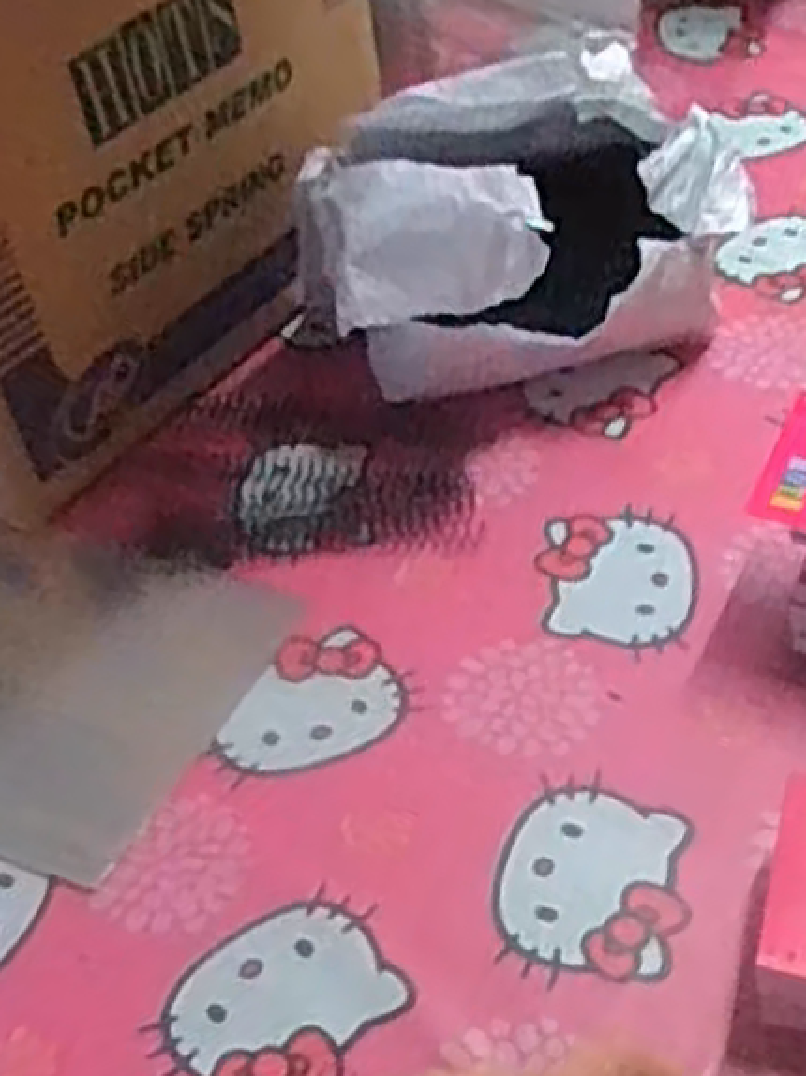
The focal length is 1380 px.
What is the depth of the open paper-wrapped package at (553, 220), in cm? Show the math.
Edge pixels: (297, 272), (746, 168)
True span ~ 23.6 cm
Span in pixels = sqrt((746 - 297)**2 + (272 - 168)**2) = 461 px
Depth = focal length * true span / span in pixels = 1380 * 23.6 / 461 = 70.6 cm
